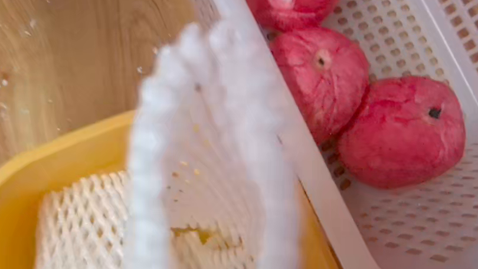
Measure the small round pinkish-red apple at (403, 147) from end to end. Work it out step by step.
True size ≈ 6.2 cm
Edge pixels: (391, 79), (410, 185)
Size in the image = sqrt((410 - 391)^2 + (185 - 79)^2) = 108 px
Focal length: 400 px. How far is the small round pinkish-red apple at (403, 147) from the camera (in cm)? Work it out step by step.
Depth = focal length * true size / size in the image = 400 * 6.2 / 108 = 23.0 cm
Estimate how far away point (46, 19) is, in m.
0.265
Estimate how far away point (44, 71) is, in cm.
25.7
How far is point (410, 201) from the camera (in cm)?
24.9
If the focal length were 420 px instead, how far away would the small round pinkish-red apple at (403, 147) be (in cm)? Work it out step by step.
Depth = focal length * true size / size in the image = 420 * 6.2 / 108 = 24.1 cm
